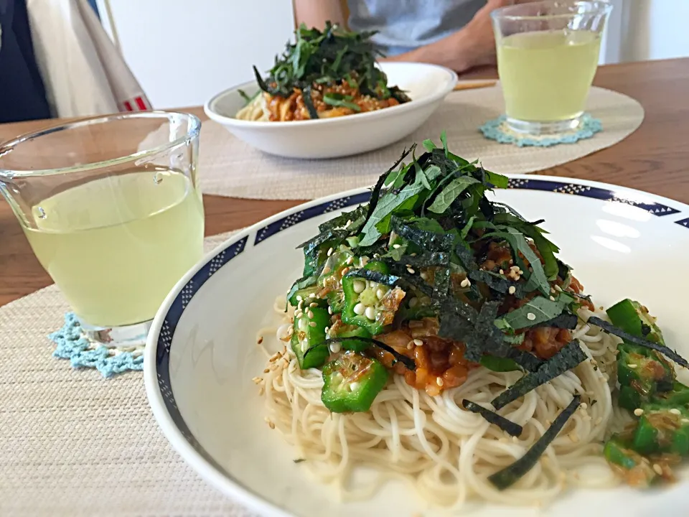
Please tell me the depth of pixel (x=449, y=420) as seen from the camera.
47.5 centimeters.
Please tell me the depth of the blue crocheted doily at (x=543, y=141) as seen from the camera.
74.0 centimeters.
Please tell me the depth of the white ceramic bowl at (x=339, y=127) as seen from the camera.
69.6 centimeters.
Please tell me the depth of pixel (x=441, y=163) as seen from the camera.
49.8 centimeters.
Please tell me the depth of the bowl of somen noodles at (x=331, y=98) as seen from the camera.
75.6 centimeters.
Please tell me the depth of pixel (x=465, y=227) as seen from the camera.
48.1 centimeters.
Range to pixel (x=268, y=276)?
55.0 centimeters.
